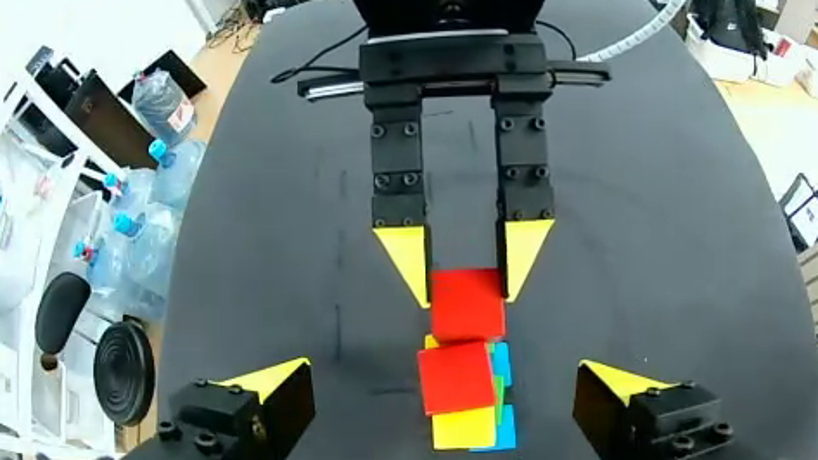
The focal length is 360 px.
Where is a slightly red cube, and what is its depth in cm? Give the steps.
Pixel: (466, 298)
Edges: (432, 307), (504, 304)
Size in pixels = √((504 - 432)² + (307 - 304)²) = 72 px
Physical size ≈ 3.3 cm
Distance from the camera = focal length · physical size / size in pixels = 360 · 3.3 / 72 = 16.5 cm
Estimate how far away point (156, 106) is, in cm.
135.0
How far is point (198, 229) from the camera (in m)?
0.349
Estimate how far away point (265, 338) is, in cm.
28.6
